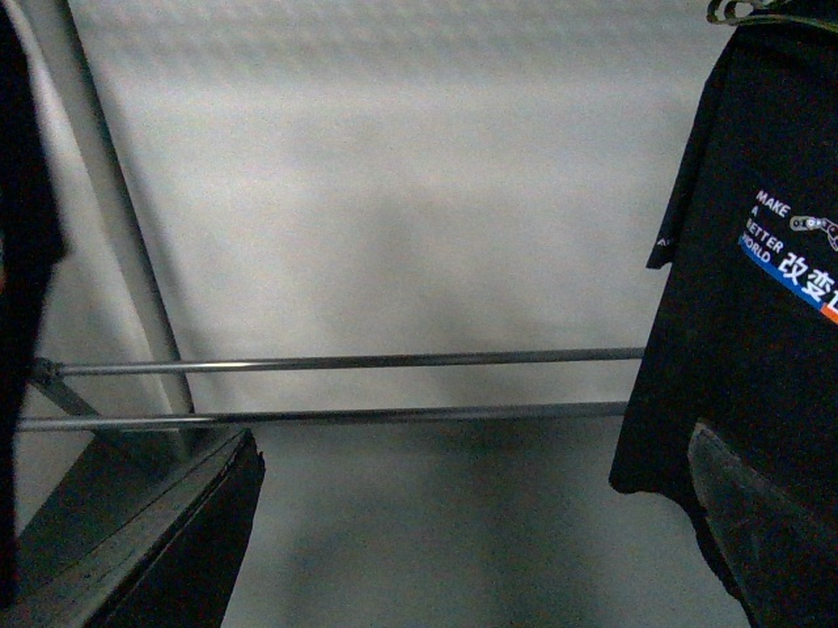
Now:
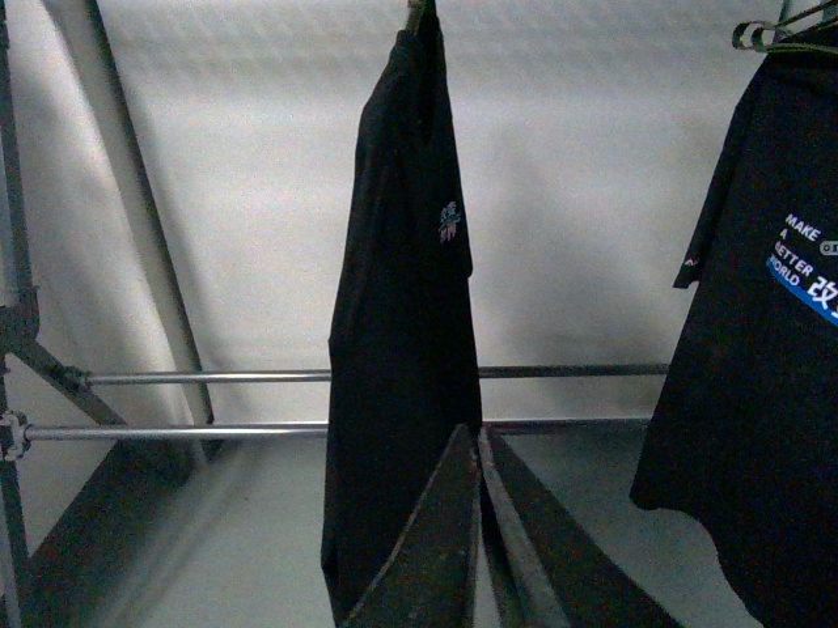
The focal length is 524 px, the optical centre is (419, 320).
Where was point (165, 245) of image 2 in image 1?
[141, 236]
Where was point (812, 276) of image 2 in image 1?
[782, 252]
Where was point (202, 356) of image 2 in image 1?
[181, 347]
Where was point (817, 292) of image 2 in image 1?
[788, 268]
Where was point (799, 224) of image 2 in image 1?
[769, 200]
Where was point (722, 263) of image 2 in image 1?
[695, 242]
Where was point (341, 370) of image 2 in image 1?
moved
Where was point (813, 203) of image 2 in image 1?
[784, 179]
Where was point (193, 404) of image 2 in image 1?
[171, 394]
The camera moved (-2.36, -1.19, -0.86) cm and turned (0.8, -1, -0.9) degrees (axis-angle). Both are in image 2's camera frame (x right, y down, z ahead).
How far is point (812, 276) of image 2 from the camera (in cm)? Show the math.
In image 1: (782, 252)
Lens distortion: small
With the camera's turn undone = (782, 252) rotated by (-0.8, 1, 0.9) degrees = (796, 264)
Shift in x = 796 - 812 = -16 px
Pixels from centre = 796 - 419 = 377 px
Depth = (focal length × move right - pixels from centre × move ahead) / shift = (524 × (-2.36) - 377 × (-0.86)) / (-16) = (-1236.64 - (-324.22)) / (-16) = -912.42 / (-16) = 57.0 cm
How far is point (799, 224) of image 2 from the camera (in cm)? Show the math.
In image 1: (769, 200)
Lens distortion: small
With the camera's turn undone = (769, 200) rotated by (-0.8, 1, 0.9) degrees = (783, 212)
Shift in x = 783 - 799 = -16 px
Pixels from centre = 783 - 419 = 364 px
Depth = (focal length × move right - pixels from centre × move ahead) / shift = (524 × (-2.36) - 364 × (-0.86)) / (-16) = (-1236.64 - (-313.04)) / (-16) = -923.6 / (-16) = 57.7 cm
